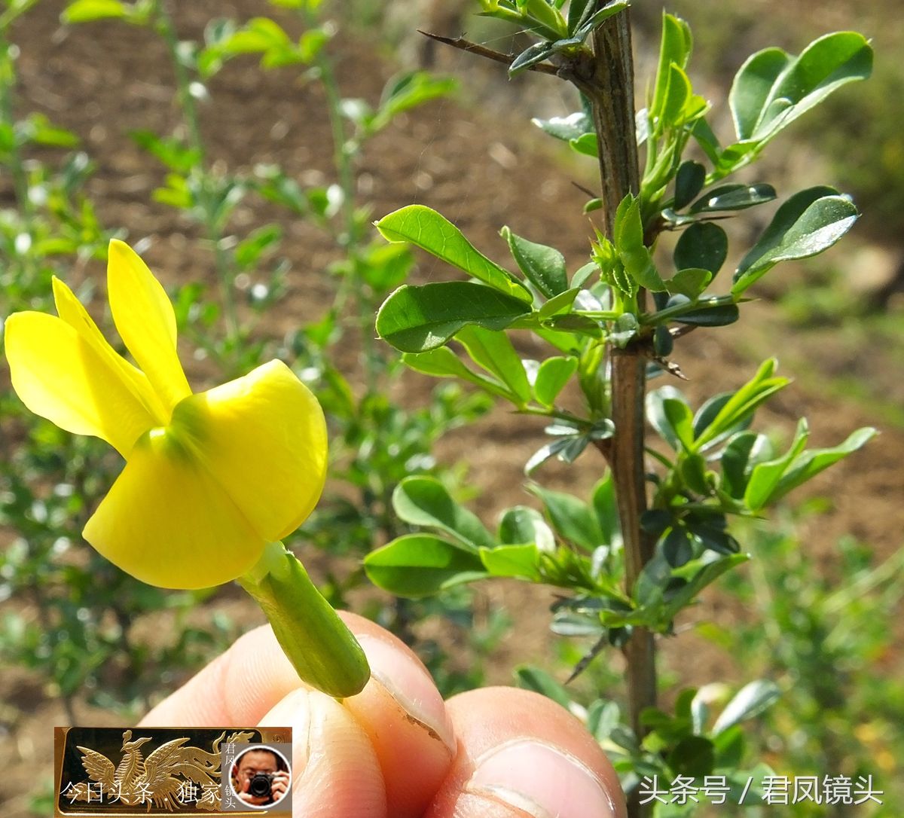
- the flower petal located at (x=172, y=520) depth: 0.115m
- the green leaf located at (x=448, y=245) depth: 0.130m
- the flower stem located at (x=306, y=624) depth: 0.127m
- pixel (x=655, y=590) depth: 0.149m
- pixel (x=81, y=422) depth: 0.118m
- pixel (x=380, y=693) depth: 0.157m
